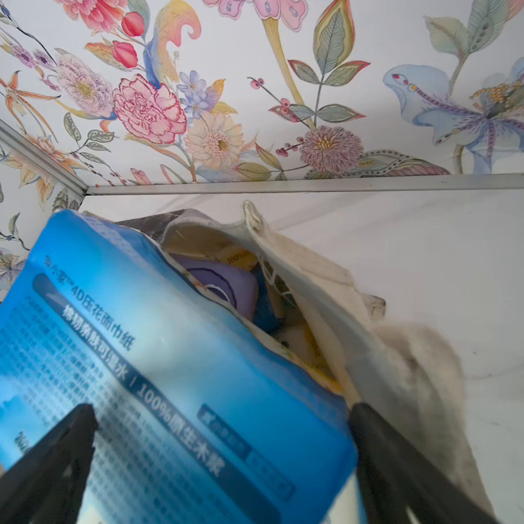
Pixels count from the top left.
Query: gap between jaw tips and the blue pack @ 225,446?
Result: 0.4 inches
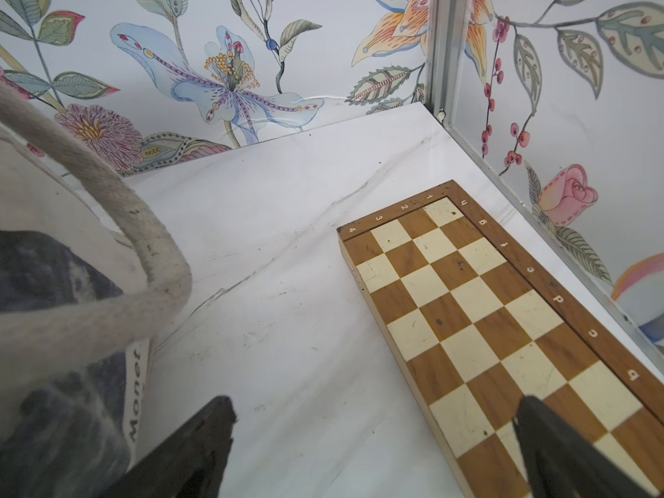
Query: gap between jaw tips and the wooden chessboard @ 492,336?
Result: 4.7 inches
